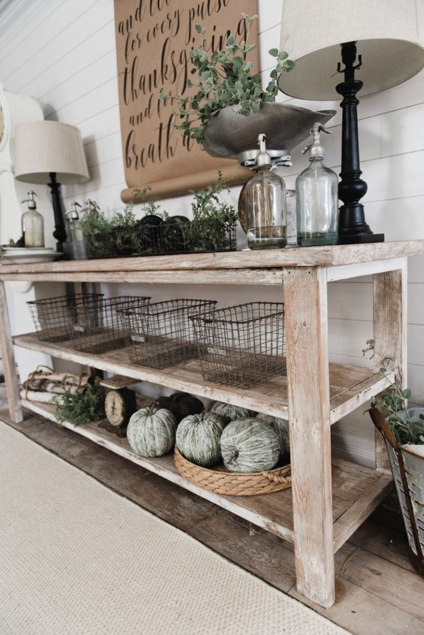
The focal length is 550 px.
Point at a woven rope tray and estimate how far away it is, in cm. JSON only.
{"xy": [234, 478], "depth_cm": 169.5}
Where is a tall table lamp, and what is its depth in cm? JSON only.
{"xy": [50, 162], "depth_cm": 261.1}
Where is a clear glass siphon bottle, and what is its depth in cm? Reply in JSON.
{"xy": [316, 197], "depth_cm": 148.7}
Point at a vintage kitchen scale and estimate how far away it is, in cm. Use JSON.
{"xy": [118, 404], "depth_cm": 222.6}
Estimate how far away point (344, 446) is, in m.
1.985
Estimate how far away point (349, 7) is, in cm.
136.7
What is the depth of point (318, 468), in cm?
140.8
